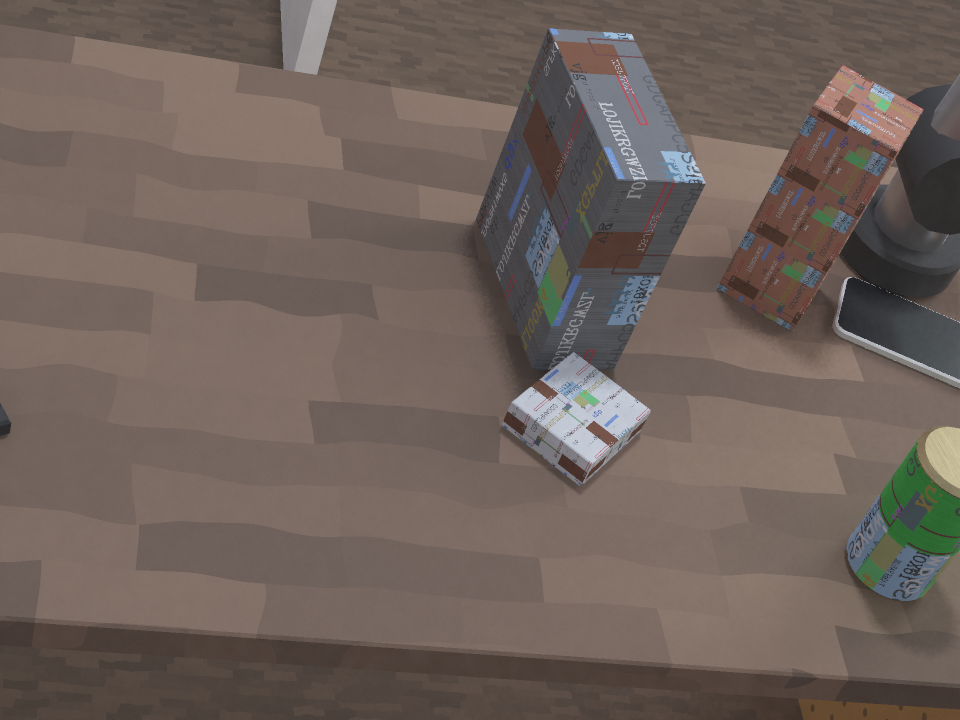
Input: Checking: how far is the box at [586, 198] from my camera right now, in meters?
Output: 1.22 meters
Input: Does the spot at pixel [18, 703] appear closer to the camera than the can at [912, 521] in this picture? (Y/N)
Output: N
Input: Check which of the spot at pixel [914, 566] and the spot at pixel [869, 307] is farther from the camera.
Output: the spot at pixel [869, 307]
